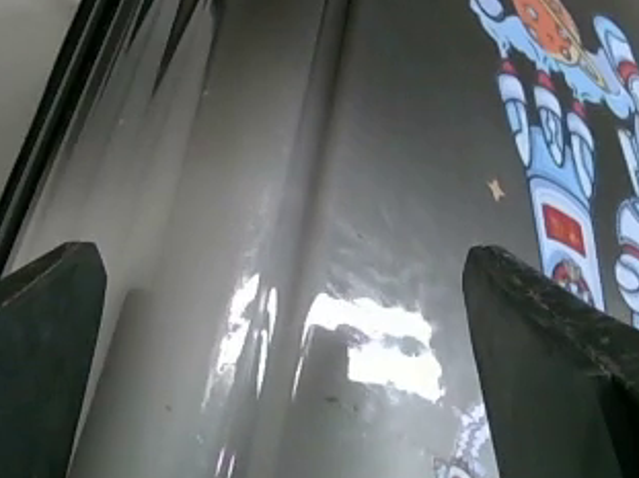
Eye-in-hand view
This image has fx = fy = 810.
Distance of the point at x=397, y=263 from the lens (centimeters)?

Its depth is about 17.6 cm.

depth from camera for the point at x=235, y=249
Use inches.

5.8 in from the camera.

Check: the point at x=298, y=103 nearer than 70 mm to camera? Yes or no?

no

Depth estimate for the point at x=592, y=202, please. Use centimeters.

Looks like 24.8 cm.

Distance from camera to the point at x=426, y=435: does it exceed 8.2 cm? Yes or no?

yes

